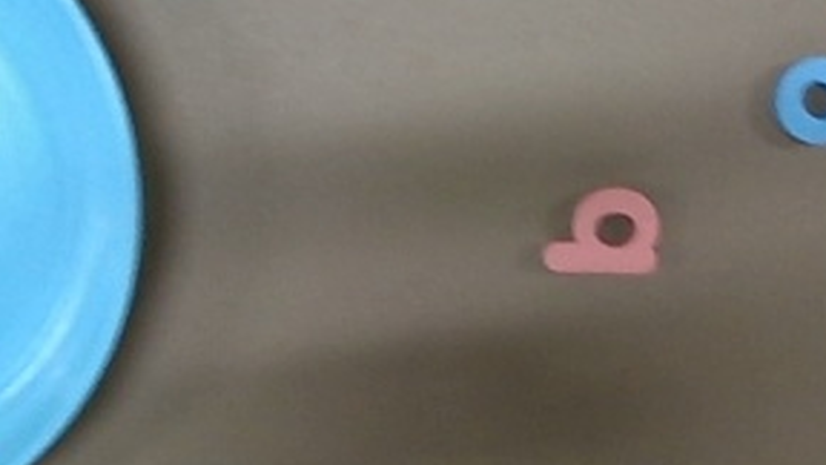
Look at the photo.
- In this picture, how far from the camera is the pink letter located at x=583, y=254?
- 32.0 cm
